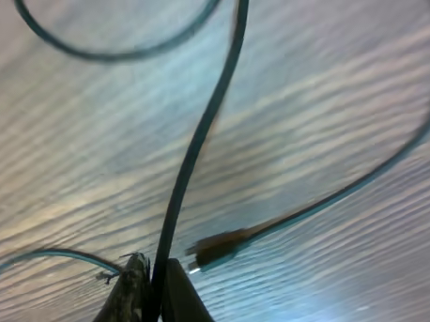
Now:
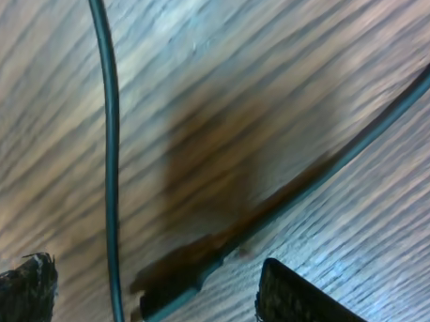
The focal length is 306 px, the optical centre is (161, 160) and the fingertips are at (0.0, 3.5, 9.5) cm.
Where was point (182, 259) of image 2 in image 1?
[225, 238]
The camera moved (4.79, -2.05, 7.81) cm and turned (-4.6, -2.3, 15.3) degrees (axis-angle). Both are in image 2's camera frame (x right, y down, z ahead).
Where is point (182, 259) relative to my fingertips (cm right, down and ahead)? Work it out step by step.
In image 1: (225, 238)
Lens distortion: small
Without the rotation = (225, 238) rotated by (4.6, 2.3, -15.3) degrees = (252, 192)
Parallax in x = 252 - 182 = 70 px
Pixels from centre = 252 - 161 = 91 px
Depth = (focal length * move right - pixels from centre * move ahead) / parallax = (306 * 4.79 - 91 * 7.81) / 70 = (1465.74 - 710.71) / 70 = 755.03 / 70 = 10.8 cm
Right of the camera = (x - centre x) * depth / focal length = (182 - 161) * 10.8 / 306 = 0.7 cm
Down from the camera = (y - centre y) * depth / focal length = (259 - 160) * 10.8 / 306 = 3.5 cm
From the fingertips = (right, down, depth) - fingertips = (0.7, 3.5, 10.8) - (0.0, 3.5, 9.5) = (0.7, 0.0, 1.3) cm
Between the fingers? maybe
